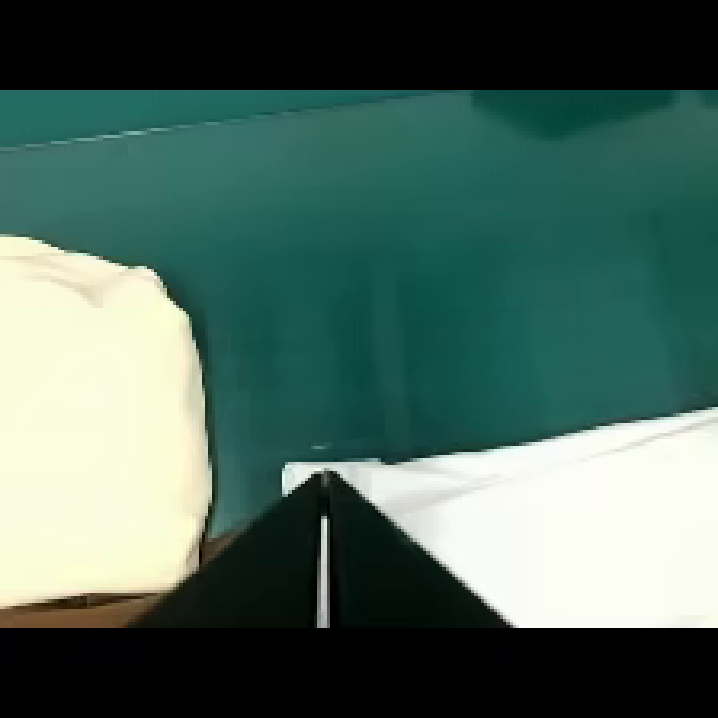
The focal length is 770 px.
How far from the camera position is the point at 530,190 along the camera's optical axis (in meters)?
0.519

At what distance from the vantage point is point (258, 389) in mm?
472

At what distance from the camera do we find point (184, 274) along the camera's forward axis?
0.491m

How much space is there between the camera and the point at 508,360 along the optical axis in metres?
0.483

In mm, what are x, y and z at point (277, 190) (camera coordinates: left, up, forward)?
(38, 120, 509)

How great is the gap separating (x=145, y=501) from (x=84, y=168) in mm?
231

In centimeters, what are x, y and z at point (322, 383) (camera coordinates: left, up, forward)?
(0.8, -0.7, 47.5)

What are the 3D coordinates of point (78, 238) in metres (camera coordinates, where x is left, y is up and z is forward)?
(0.164, 0.085, 0.492)

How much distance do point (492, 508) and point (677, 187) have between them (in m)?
0.266

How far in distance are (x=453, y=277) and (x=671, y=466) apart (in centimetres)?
17.4

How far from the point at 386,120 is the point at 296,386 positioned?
0.199 meters

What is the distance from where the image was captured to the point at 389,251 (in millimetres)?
502

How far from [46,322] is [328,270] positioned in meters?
0.175

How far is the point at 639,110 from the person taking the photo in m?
0.542

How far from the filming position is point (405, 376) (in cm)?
47.8

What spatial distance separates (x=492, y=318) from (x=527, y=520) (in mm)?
132

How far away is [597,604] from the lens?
0.414 m

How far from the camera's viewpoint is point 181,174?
0.506m
